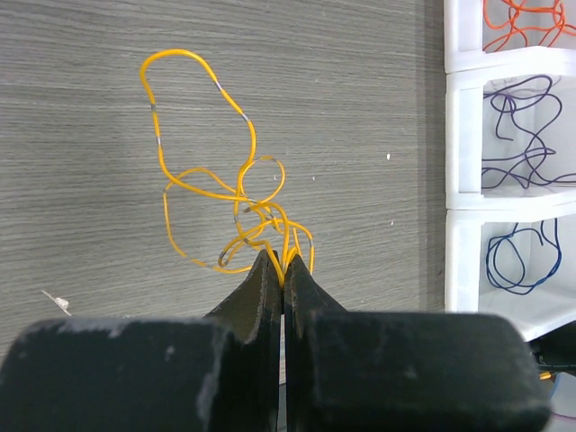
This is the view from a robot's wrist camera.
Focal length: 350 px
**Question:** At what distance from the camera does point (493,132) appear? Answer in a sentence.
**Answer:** The scene depth at point (493,132) is 37.4 cm.

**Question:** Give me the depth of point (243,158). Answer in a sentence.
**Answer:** Relative to the camera, point (243,158) sits at a depth of 26.4 cm.

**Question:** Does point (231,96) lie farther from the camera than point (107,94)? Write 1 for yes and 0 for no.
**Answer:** 1

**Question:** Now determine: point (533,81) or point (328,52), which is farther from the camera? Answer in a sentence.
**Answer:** Comparing point (533,81) with point (328,52), the object at greater depth is point (533,81).

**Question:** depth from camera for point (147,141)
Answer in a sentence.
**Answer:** In camera coordinates, point (147,141) has a depth of 23.4 cm.

